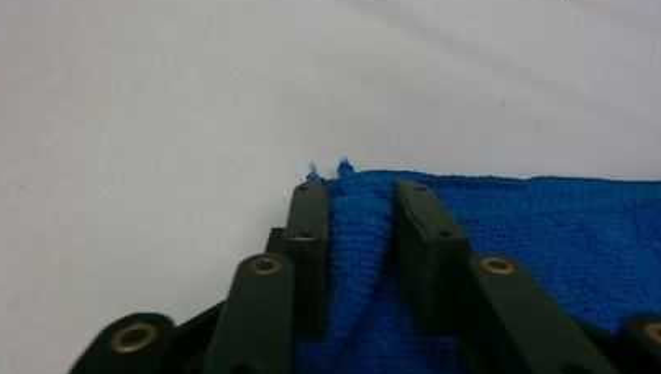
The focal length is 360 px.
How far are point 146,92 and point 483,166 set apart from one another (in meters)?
0.131

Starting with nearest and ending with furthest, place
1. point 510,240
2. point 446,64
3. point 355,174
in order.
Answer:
point 510,240 → point 355,174 → point 446,64

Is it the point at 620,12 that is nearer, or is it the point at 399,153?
the point at 399,153

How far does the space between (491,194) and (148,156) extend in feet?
0.374

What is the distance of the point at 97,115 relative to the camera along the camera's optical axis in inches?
5.18

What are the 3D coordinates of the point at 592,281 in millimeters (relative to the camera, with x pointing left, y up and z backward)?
(-67, -24, -91)

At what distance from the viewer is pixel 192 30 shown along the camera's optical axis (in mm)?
153

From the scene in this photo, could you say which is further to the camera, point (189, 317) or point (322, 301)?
point (189, 317)

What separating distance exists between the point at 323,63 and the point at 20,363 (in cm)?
13.9

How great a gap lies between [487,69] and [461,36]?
2.1cm

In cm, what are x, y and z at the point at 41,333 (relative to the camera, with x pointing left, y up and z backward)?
(8.1, -4.1, -9.9)

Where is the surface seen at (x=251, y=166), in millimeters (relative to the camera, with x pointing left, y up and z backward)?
(28, 7, -125)

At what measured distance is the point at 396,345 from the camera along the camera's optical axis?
3.24 inches

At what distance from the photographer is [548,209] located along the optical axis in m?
0.101

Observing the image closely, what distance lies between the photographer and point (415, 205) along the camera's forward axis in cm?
8.4

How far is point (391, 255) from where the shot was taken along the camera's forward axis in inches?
3.63

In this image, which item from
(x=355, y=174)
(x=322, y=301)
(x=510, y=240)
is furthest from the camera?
(x=355, y=174)

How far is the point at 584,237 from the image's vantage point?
0.097 meters

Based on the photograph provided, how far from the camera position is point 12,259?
0.107m

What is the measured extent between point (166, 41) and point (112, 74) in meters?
0.026

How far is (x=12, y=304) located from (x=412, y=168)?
0.131 m

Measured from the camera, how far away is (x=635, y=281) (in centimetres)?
9.1

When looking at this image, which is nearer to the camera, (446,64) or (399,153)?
(399,153)
